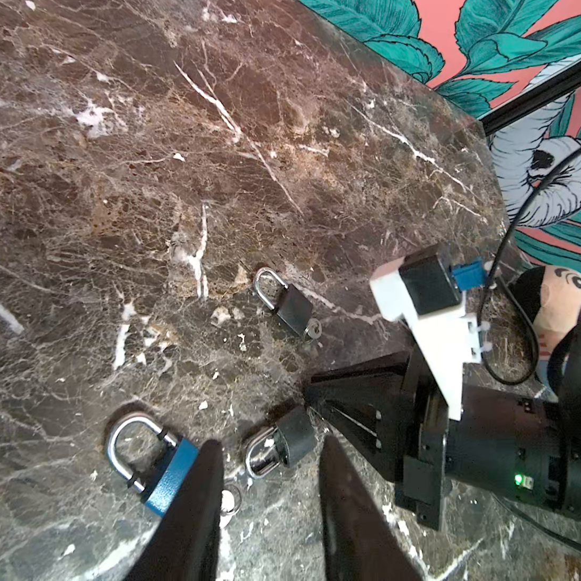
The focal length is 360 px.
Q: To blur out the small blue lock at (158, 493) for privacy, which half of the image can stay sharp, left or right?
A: right
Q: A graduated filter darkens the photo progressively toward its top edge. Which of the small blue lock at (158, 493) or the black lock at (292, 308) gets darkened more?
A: the black lock
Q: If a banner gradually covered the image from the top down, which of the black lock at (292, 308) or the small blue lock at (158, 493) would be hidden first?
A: the black lock
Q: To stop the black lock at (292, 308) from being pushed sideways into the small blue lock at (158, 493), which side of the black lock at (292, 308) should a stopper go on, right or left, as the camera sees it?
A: left
